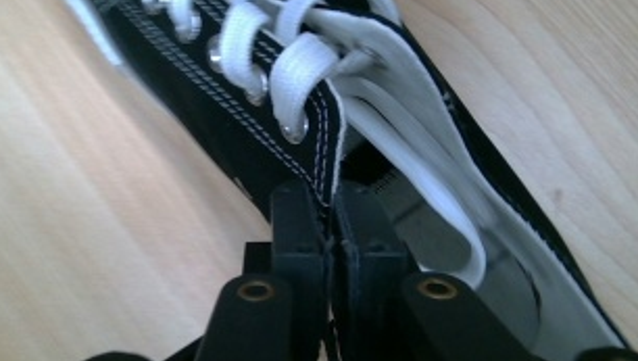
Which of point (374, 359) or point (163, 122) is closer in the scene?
point (374, 359)

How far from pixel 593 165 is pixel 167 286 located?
170 millimetres

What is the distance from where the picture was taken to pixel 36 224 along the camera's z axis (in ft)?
0.567

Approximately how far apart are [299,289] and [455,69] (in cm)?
13.4

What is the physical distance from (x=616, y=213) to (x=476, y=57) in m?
0.080

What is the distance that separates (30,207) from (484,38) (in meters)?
0.192

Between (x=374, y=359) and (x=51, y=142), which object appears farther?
(x=51, y=142)

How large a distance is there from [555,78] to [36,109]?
206 millimetres

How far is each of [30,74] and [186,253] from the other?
98mm

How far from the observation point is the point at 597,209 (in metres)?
0.180

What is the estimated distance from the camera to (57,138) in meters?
0.175

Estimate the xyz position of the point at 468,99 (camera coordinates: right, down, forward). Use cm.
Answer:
(5.7, -3.1, 18.0)

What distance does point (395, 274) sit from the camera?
0.075 metres

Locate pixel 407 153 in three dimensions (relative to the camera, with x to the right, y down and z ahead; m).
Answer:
(0.019, -0.006, 0.100)

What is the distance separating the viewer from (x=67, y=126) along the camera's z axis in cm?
17.5

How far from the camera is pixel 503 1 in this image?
182 millimetres

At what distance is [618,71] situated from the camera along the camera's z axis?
182 mm

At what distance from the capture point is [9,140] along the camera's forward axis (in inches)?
6.85

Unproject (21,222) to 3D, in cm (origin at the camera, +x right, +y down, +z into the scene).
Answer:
(-12.0, 1.7, 17.3)

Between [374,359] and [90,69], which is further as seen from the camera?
[90,69]

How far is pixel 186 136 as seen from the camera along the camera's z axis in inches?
6.91
